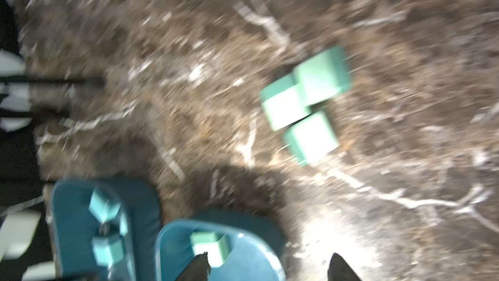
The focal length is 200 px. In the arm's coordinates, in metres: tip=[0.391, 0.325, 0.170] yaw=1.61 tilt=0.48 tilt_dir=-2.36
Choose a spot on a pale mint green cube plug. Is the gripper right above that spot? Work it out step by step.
Pale mint green cube plug: pixel (285, 109)
Spot straight below the gripper: (309, 179)
Gap right in the picture ≈ -0.025 m
Gap up in the picture ≈ 0.077 m
Picture right, in the arm's axes = (cos(yaw), sin(yaw)) = (cos(1.61), sin(1.61)) = (-0.039, 0.999)
Picture up, in the arm's axes = (-sin(yaw), cos(yaw)) = (-0.999, -0.039)
Move = gap right × picture right + gap up × picture up = -0.025 × (-0.039, 0.999) + 0.077 × (-0.999, -0.039) = (-0.076, -0.028) m
Goal = tip + move = (0.391, 0.325) + (-0.076, -0.028) = (0.315, 0.297) m
Length of the move = √((-0.076)² + (-0.028)²) = 0.081 m
Lined up (within 0.02 m)? 0.081 ≥ 0.02, so no
